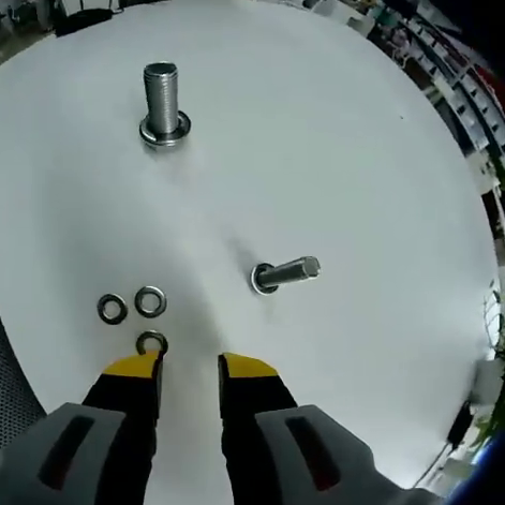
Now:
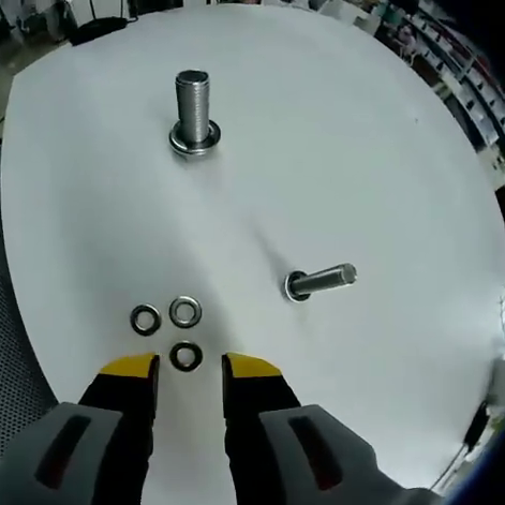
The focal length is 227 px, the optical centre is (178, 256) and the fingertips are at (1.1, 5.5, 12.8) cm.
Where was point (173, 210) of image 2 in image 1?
[141, 201]
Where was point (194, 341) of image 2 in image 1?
[160, 331]
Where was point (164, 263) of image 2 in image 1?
[131, 253]
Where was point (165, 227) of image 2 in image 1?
[133, 218]
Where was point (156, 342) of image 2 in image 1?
[123, 331]
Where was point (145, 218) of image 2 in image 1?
[113, 208]
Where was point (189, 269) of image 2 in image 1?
[158, 260]
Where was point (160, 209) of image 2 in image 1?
[128, 200]
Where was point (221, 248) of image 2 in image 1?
[188, 239]
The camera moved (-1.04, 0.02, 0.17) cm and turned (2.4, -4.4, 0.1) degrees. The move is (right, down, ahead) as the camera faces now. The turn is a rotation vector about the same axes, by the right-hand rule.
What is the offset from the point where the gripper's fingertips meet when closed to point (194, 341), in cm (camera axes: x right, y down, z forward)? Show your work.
In image 1: (160, 331)
Lens distortion: small
Without the rotation = (160, 331) rotated by (-2.4, 4.4, -0.1) degrees = (177, 341)
Parallax in x = 177 - 194 = -17 px
Pixels from centre = 177 - 178 = -1 px
Depth = (focal length * move right - pixels from centre * move ahead) / parallax = (227 * (-1.04) - (-1) * 0.17) / (-17) = (-236.08 - (-0.17)) / (-17) = -235.91 / (-17) = 13.9 cm
Right of the camera ~ 1.0 cm
Down from the camera ~ 5.5 cm
Offset = (right, down, depth) - fingertips = (1.0, 5.5, 13.9) - (1.1, 5.5, 12.8) = (-0.1, 0.0, 1.1) cm
If I closed now, would that point be between the fingertips? maybe
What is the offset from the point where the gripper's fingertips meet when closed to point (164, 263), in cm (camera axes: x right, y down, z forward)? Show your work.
In image 1: (131, 253)
Lens distortion: small
Without the rotation = (131, 253) rotated by (-2.4, 4.4, -0.1) degrees = (149, 263)
Parallax in x = 149 - 164 = -15 px
Pixels from centre = 149 - 178 = -29 px
Depth = (focal length * move right - pixels from centre * move ahead) / parallax = (227 * (-1.04) - (-29) * 0.17) / (-15) = (-236.08 - (-4.93)) / (-15) = -231.15 / (-15) = 15.4 cm
Right of the camera = (x - centre x) * depth / focal length = (164 - 178) * 15.4 / 227 = -0.9 cm
Down from the camera = (y - centre y) * depth / focal length = (263 - 256) * 15.4 / 227 = 0.5 cm
Offset = (right, down, depth) - fingertips = (-0.9, 0.5, 15.4) - (1.1, 5.5, 12.8) = (-2.0, -5.0, 2.6) cm
If I closed now, would that point be between the fingertips? no
